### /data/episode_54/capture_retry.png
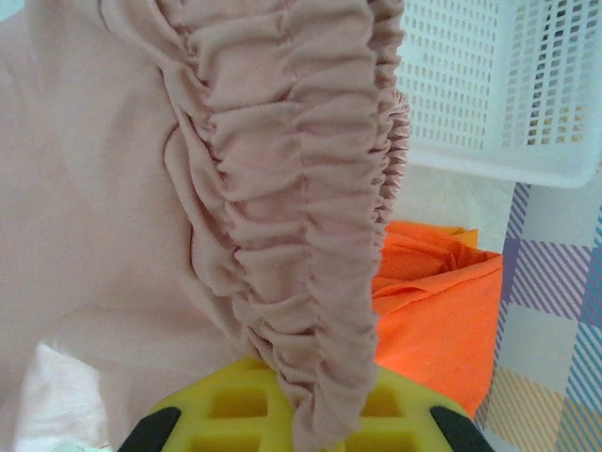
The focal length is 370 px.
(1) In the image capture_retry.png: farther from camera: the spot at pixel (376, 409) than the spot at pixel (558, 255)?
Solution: No.
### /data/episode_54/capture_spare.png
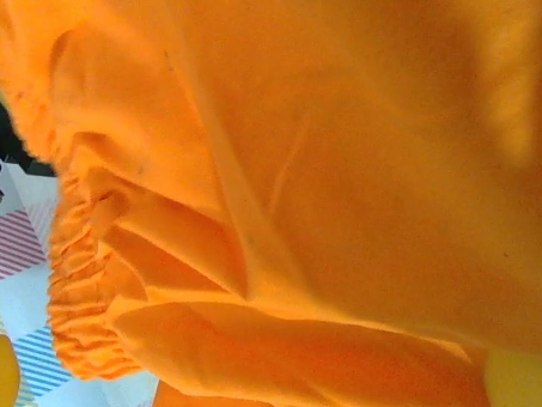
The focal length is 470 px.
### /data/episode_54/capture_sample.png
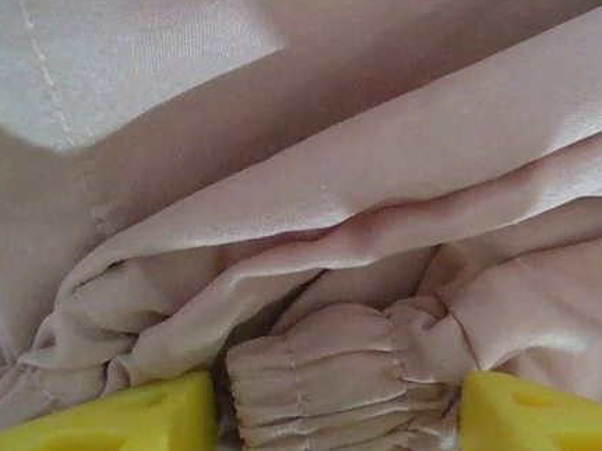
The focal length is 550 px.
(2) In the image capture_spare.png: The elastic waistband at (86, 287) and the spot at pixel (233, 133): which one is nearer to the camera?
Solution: The spot at pixel (233, 133).
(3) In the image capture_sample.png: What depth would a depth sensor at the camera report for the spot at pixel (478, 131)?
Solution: ~8.5 cm.
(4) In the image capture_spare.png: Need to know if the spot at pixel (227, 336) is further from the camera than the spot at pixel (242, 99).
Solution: Yes.
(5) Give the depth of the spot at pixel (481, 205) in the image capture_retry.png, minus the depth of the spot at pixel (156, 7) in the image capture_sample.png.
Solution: 36.3 cm.
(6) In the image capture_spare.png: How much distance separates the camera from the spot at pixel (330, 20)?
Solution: ~9.0 cm.
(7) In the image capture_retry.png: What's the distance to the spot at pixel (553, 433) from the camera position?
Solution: ~42.5 cm.
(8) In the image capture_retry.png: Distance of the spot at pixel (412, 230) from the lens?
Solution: ~38.0 cm.
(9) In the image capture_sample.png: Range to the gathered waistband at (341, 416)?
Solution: ~9.1 cm.
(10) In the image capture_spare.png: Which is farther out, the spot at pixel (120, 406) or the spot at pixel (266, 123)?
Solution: The spot at pixel (120, 406).
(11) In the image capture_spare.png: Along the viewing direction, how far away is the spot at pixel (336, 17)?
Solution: ~8.9 cm.
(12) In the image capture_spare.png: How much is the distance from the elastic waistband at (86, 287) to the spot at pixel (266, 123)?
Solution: ~9.5 cm.
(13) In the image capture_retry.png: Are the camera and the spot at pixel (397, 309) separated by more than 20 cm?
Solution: Yes.
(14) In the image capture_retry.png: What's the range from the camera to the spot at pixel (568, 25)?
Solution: ~38.8 cm.
